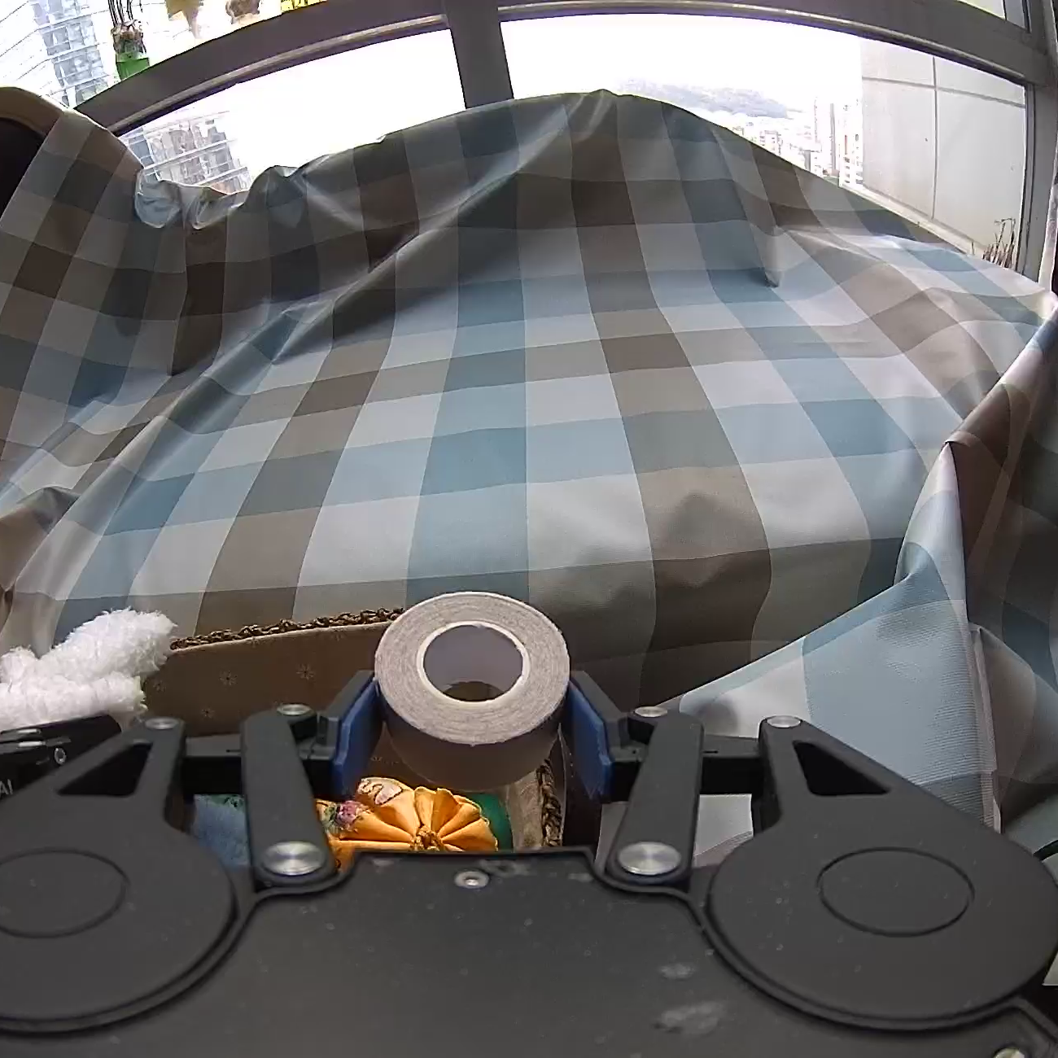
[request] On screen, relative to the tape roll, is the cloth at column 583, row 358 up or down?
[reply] Up.
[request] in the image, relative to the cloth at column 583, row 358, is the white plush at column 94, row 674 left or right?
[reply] Left.
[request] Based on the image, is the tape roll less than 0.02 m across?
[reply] No.
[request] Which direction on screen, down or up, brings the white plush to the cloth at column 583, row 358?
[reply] Up.
